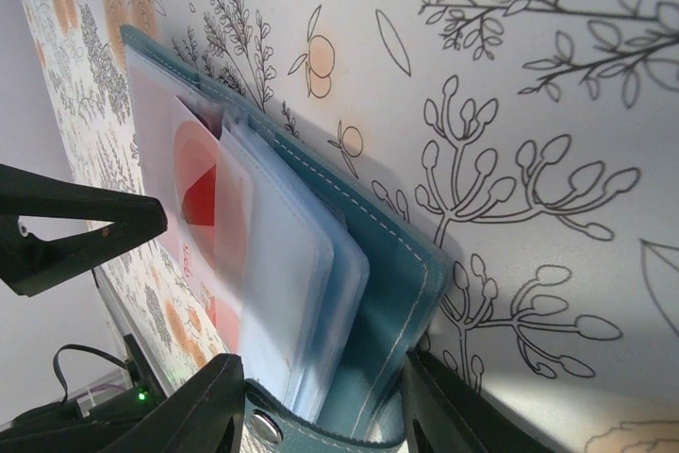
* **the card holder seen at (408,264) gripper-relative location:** 0.016 m right, 0.030 m up, 0.000 m forward
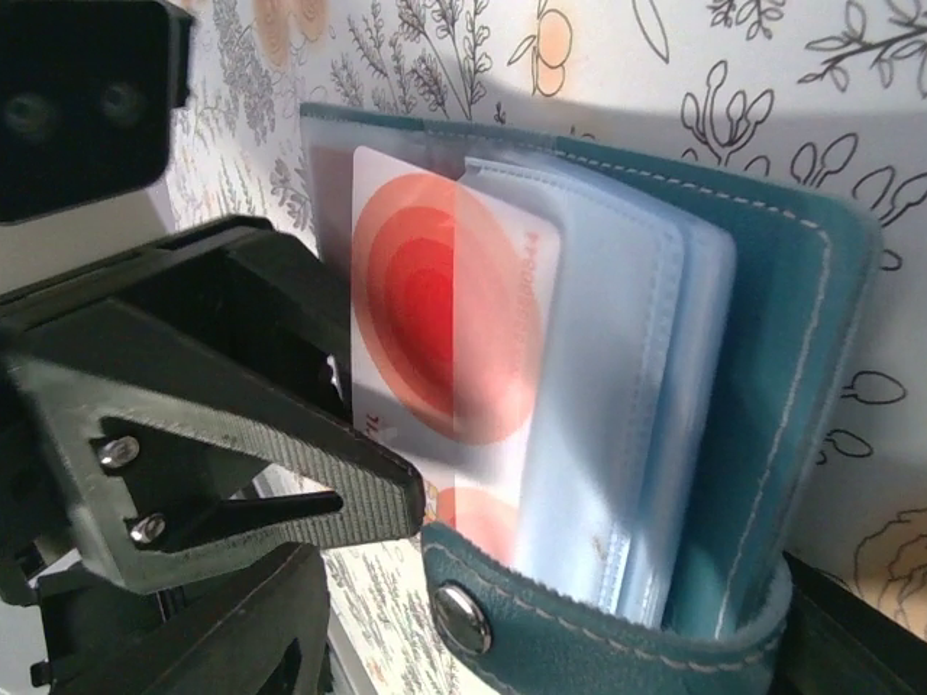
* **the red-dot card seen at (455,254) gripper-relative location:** 0.014 m left, 0.040 m up, 0.036 m forward
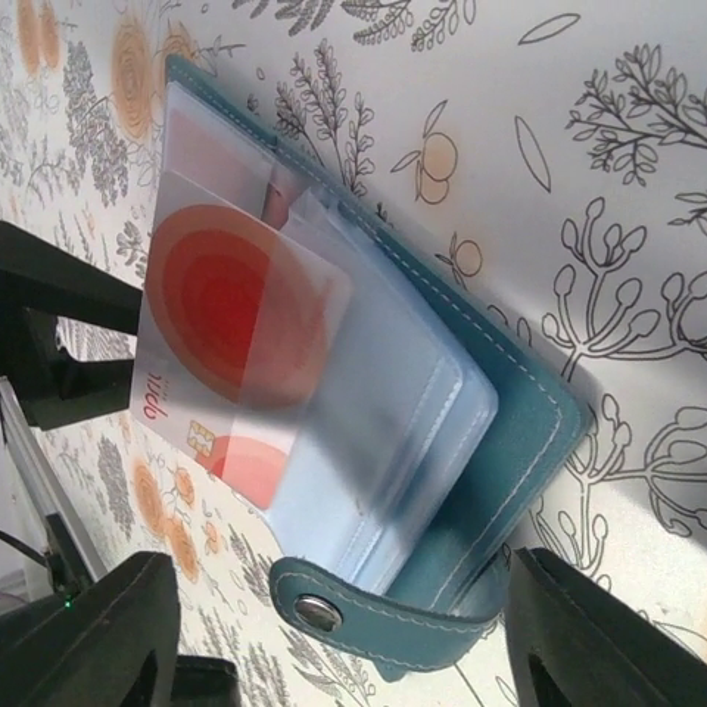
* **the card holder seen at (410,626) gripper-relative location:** 0.011 m right, 0.023 m down, 0.013 m forward
